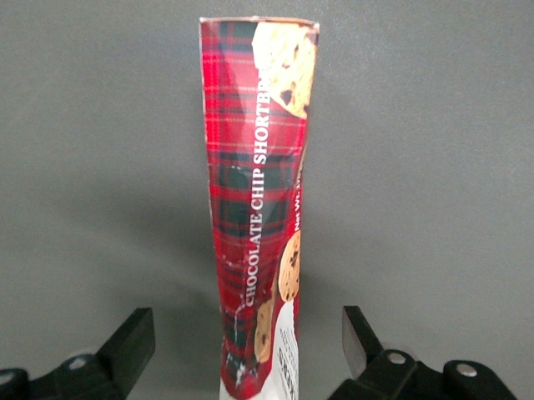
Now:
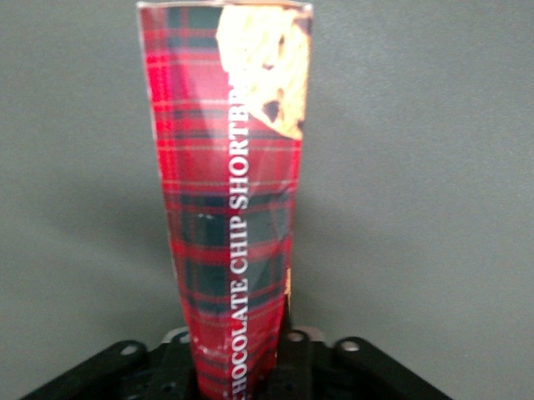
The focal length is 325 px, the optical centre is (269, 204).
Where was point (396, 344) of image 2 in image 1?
[386, 298]
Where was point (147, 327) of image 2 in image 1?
[179, 277]
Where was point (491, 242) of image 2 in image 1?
[467, 213]
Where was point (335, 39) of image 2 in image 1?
[344, 40]
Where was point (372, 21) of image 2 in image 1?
[375, 26]
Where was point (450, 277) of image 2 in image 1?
[433, 241]
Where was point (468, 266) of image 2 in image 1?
[448, 232]
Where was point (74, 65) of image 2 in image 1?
[131, 54]
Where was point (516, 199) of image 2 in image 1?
[489, 177]
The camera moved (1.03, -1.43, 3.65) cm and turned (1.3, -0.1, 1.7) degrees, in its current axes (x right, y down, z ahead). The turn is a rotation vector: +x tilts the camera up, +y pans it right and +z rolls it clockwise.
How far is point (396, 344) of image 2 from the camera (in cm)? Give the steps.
In image 1: (386, 298)
Lens distortion: small
Without the rotation = (386, 298) rotated by (-1.3, 0.1, -1.7) degrees = (390, 303)
Shift in y = 303 - 344 = -41 px
Pixels from centre = 303 - 204 = 99 px
Depth = (focal length · move down - pixels from centre · move ahead) / shift = (325 · (-1.43) - 99 · 3.65) / (-41) = (-464.75 - 361.35) / (-41) = -826.1 / (-41) = 20.1 cm
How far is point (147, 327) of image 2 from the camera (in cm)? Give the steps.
In image 1: (179, 277)
Lens distortion: small
Without the rotation = (179, 277) rotated by (-1.3, 0.1, -1.7) degrees = (181, 287)
Shift in y = 287 - 327 = -40 px
Pixels from centre = 287 - 204 = 83 px
Depth = (focal length · move down - pixels from centre · move ahead) / shift = (325 · (-1.43) - 83 · 3.65) / (-40) = (-464.75 - 302.95) / (-40) = -767.7 / (-40) = 19.2 cm
